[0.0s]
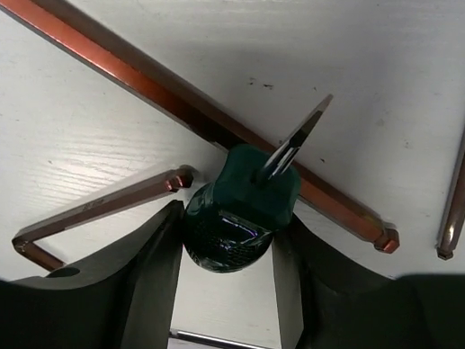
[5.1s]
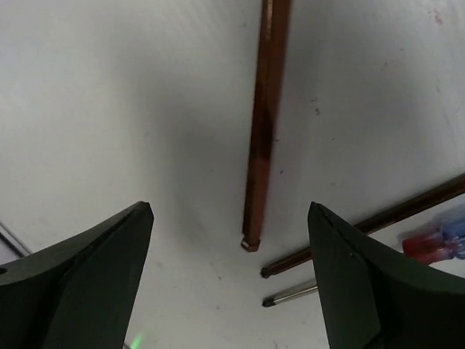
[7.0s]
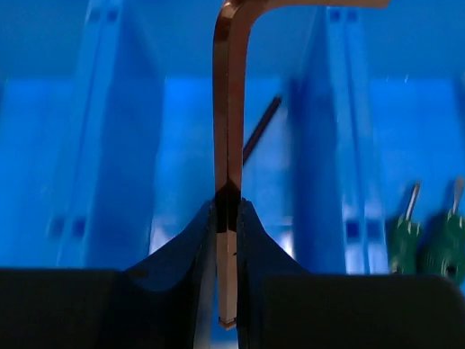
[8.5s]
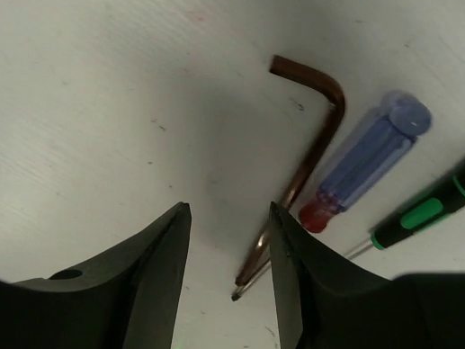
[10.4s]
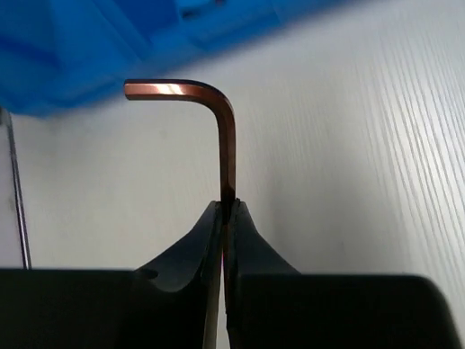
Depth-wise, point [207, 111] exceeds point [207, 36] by 2.3 inches.
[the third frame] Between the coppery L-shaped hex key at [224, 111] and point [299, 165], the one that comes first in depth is the coppery L-shaped hex key at [224, 111].
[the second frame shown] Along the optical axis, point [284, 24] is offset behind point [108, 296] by 0.8 inches.
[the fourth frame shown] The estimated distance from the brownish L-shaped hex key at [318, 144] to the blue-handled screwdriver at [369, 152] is 0.8 inches.
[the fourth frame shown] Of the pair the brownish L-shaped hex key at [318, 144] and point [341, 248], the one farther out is point [341, 248].
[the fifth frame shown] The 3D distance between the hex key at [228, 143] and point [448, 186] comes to 7.6 inches.
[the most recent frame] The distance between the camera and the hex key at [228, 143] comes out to 4.9 inches.
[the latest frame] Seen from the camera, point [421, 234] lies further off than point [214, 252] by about 5.5 inches.
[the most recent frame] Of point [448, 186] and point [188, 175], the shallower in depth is point [448, 186].
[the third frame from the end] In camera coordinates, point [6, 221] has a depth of 11.7 inches.
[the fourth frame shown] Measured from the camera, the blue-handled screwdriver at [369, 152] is 5.5 inches away.
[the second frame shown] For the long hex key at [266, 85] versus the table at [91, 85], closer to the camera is the long hex key.
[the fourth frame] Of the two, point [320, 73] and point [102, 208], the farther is point [102, 208].
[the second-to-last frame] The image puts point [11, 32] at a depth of 5.5 inches.
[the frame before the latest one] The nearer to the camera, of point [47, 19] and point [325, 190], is point [47, 19].
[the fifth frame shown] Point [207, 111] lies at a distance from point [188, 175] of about 2.4 inches.
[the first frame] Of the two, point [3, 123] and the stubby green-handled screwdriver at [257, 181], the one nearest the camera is the stubby green-handled screwdriver at [257, 181].
